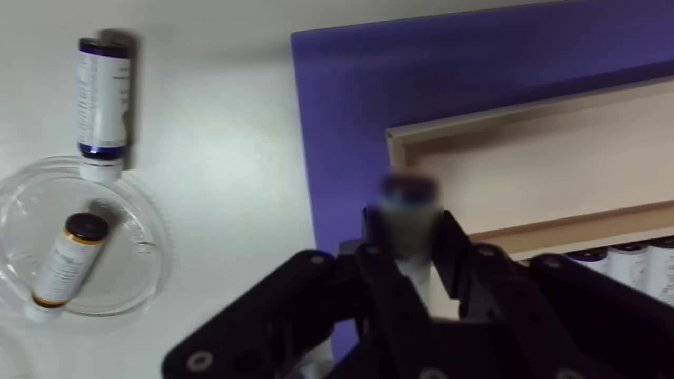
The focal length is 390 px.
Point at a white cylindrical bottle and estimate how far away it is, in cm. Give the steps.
Location: (628, 256)
Opposite edges: (608, 263), (645, 267)
Size in the image = sqrt((645 - 608)**2 + (267 - 263)**2) = 37 px
Real size ~ 2.3 cm
Depth = focal length * real size / size in the image = 390 * 2.3 / 37 = 24.2 cm
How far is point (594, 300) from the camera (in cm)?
10.6
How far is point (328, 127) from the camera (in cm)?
23.7
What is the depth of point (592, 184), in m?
0.247
